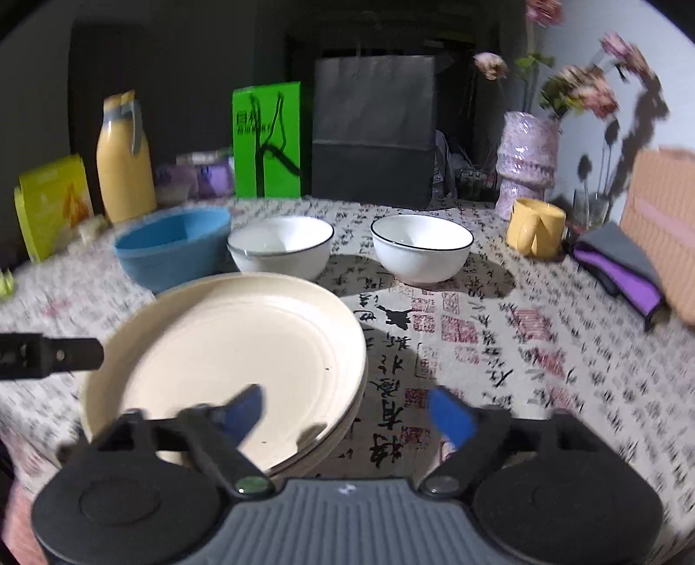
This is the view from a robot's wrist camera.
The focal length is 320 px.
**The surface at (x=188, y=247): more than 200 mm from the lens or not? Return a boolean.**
True

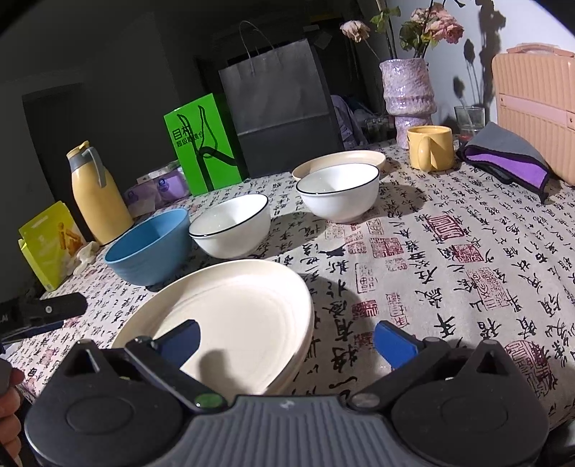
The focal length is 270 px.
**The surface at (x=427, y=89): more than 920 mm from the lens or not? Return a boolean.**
False

